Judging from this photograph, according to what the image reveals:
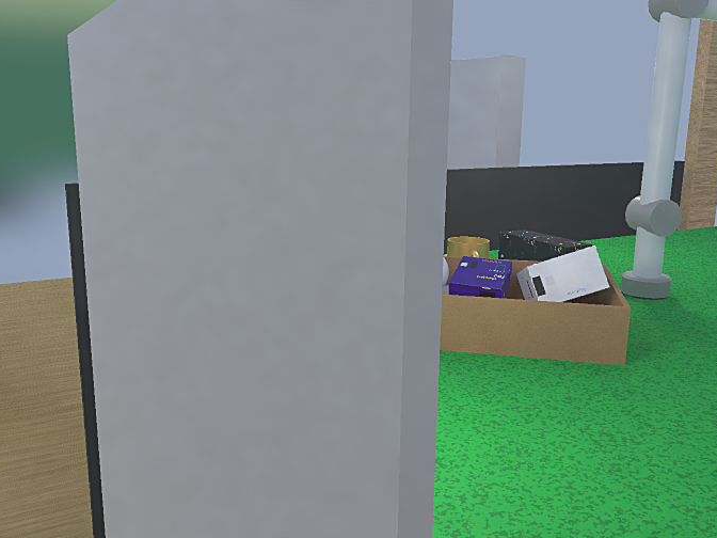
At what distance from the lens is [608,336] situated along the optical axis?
88.0cm

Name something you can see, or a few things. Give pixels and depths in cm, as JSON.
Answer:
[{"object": "box", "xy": [563, 277], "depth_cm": 95.2}]

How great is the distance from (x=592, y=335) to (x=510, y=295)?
0.273m

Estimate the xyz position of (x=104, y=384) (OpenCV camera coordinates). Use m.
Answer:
(-0.413, 0.188, 1.126)

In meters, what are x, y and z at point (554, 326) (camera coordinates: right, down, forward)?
(0.249, 0.073, 0.891)

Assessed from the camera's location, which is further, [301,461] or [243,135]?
[243,135]

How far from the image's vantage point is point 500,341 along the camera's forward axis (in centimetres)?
91.1

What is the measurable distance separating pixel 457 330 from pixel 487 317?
0.140 ft

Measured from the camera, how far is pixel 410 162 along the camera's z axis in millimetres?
288

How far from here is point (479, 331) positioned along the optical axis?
91.4 centimetres

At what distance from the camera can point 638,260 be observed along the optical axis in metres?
1.211

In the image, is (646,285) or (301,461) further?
(646,285)

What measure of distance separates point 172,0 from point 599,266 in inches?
25.44

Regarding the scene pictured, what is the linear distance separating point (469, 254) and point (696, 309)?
1.230 feet

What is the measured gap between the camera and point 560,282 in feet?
3.123

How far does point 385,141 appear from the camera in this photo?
301 millimetres

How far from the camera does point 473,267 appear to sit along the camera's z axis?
3.438 ft

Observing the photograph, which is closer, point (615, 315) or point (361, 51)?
point (361, 51)
